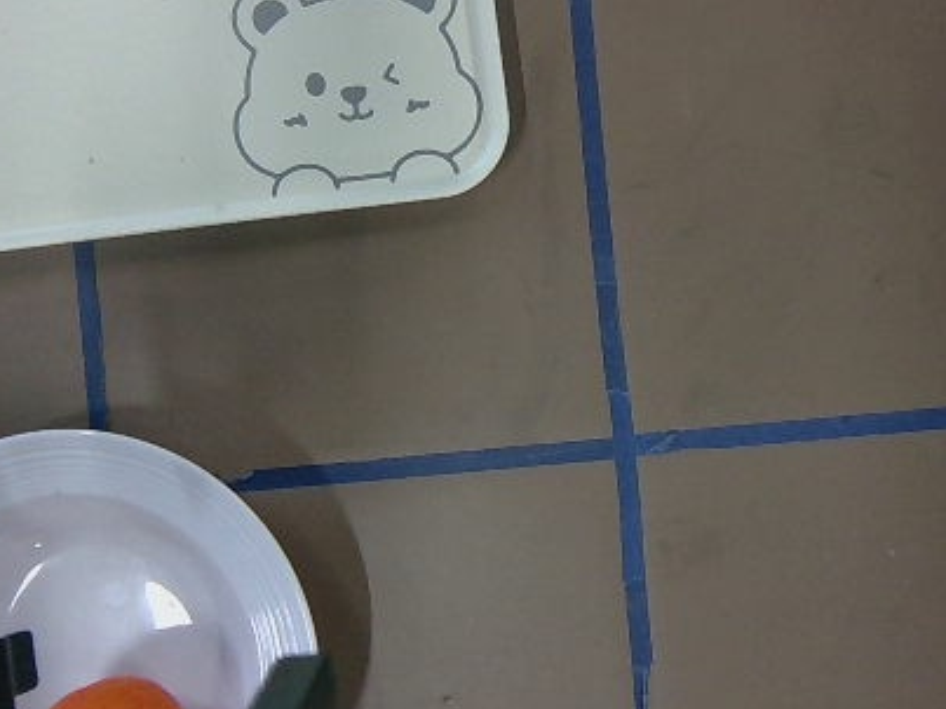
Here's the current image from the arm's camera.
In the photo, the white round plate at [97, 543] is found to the left of the gripper.
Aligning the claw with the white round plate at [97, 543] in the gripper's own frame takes 24 centimeters left and 10 centimeters down.
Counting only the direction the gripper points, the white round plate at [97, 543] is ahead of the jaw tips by 33 centimeters.
